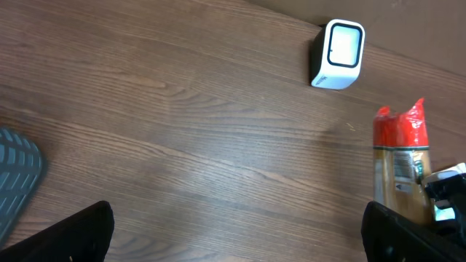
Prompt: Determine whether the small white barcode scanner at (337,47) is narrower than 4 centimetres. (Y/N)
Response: N

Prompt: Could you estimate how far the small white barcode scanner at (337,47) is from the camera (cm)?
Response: 47.6 centimetres

